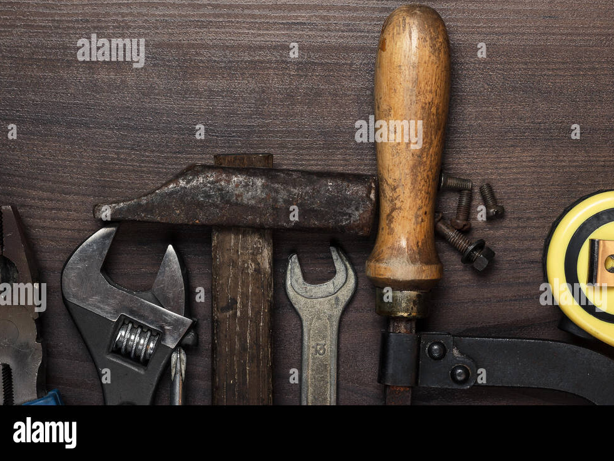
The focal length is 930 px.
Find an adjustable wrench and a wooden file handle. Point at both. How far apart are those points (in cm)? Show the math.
Adjustable wrench: pixel (129, 323), depth ≈ 37.4 cm
Wooden file handle: pixel (410, 149), depth ≈ 35.9 cm
Gap in the image plane ≈ 13.3 cm
Depth gap = 37.4 - 35.9 = 1.5 cm
Distance = √(gap in the image plane² + depth gap²) = √(13.3² + 1.5²) = 13.4 cm
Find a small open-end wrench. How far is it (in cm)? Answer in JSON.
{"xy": [320, 325], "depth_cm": 38.3}
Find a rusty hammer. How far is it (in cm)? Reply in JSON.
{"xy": [250, 247], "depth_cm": 37.2}
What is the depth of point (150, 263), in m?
0.39
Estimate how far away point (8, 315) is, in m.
0.37
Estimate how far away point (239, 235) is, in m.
0.37
